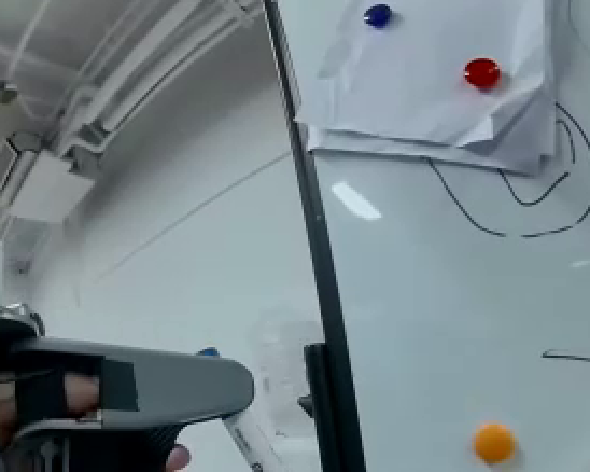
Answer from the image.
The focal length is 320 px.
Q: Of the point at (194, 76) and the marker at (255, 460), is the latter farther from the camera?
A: no
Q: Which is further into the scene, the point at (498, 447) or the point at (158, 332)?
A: Comparing how far the point at (498, 447) and the point at (158, 332) are from the camera, the farther is the point at (158, 332).
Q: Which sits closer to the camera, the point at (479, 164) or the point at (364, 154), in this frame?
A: In this photo, of the point at (479, 164) and the point at (364, 154), the one closer to the camera is the point at (479, 164).
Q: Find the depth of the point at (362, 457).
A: The distance between the lens and the point at (362, 457) is 22.8 cm.
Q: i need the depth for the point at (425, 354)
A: The range from the camera to the point at (425, 354) is 23.1 cm.
